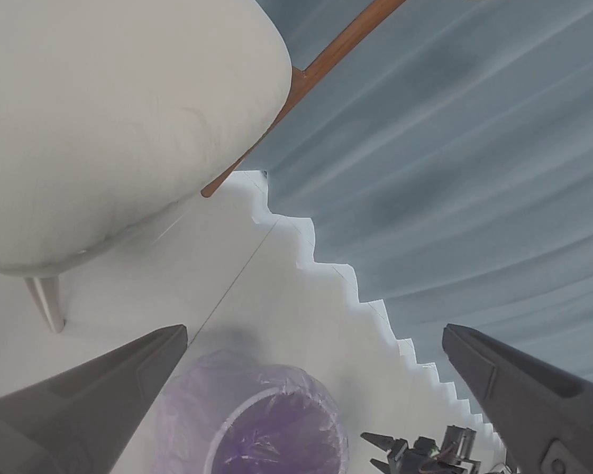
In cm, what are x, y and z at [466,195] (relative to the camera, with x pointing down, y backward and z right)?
(-7.4, -47.6, 33.3)

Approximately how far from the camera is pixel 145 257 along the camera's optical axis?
1.671 ft

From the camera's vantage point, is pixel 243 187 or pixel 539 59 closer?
pixel 539 59

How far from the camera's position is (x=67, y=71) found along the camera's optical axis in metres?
0.10

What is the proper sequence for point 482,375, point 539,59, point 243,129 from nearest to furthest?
point 482,375 → point 243,129 → point 539,59

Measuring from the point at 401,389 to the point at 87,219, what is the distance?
104.9 centimetres

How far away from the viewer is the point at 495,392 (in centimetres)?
6.3

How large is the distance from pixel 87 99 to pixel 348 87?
1.583 ft

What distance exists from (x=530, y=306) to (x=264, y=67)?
2.756 feet

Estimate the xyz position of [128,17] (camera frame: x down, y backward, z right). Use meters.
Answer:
(-0.139, -0.128, -0.114)

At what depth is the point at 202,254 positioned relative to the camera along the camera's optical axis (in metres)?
0.60

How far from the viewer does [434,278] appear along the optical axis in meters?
0.68

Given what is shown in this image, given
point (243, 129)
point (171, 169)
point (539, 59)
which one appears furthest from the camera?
point (539, 59)

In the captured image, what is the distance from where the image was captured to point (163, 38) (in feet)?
0.47

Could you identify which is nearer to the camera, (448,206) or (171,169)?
(171,169)

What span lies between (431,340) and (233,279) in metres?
0.71

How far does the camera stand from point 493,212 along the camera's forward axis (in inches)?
21.89

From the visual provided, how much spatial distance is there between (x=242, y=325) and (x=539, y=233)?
2.309 ft

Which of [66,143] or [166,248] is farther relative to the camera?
[166,248]

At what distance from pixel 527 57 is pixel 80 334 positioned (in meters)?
0.85

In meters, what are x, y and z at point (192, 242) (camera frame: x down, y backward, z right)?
(0.016, -0.588, -0.229)

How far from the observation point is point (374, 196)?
0.65m

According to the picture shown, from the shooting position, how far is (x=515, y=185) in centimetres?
41.4
